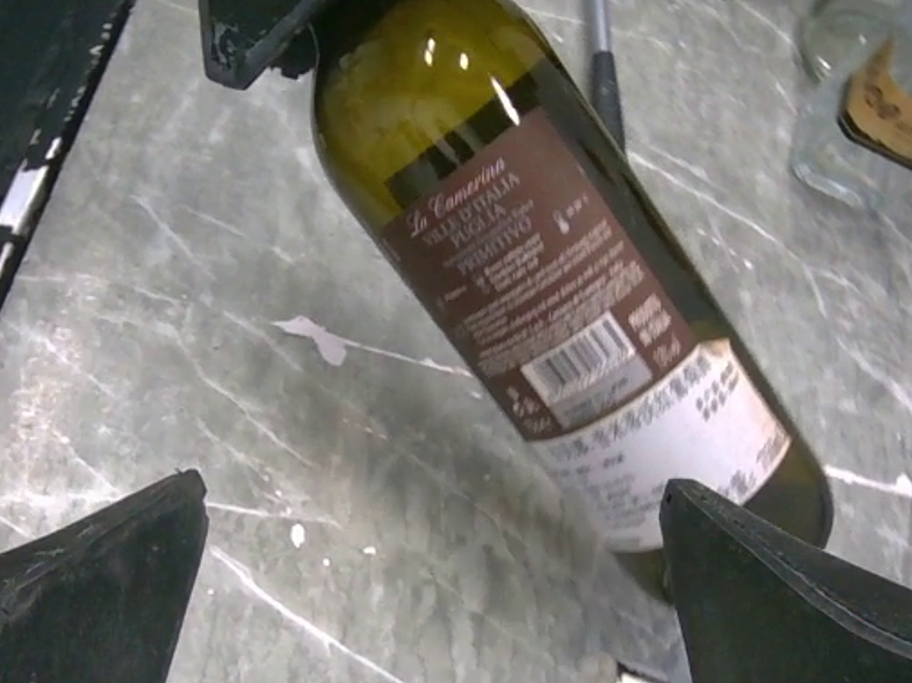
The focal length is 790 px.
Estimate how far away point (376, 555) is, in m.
0.313
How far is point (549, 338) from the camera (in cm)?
21.3
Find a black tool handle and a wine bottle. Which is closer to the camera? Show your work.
Black tool handle: at (605, 84), depth ≈ 40.2 cm
Wine bottle: at (479, 170), depth ≈ 20.0 cm
Depths: 20.0 < 40.2
Closer: wine bottle
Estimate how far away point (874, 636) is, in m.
0.075
